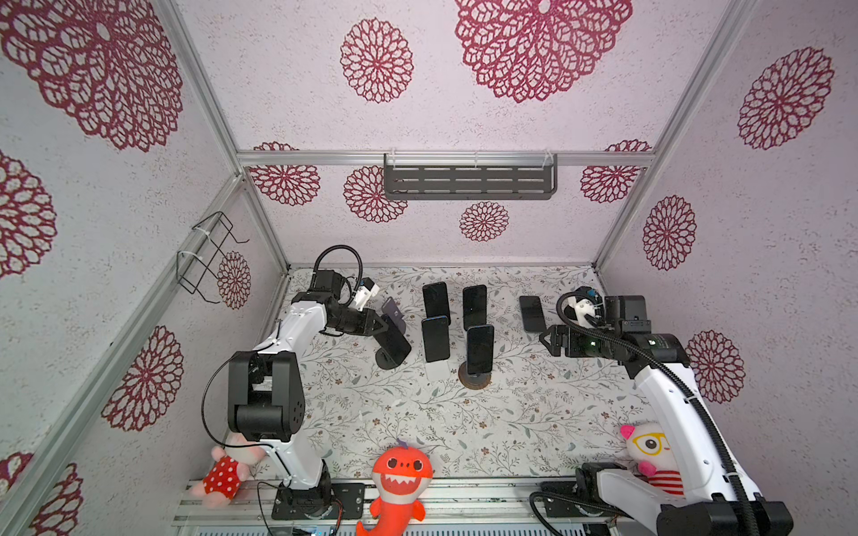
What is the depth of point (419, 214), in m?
1.12
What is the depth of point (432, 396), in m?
0.92
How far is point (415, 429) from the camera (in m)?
0.86
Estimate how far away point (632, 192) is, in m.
1.04
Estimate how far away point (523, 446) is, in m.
0.83
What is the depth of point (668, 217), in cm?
93.8
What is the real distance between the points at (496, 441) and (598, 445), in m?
0.26
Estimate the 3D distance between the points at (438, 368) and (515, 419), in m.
0.25
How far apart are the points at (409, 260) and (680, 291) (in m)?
0.85
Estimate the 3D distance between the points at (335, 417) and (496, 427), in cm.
42.4
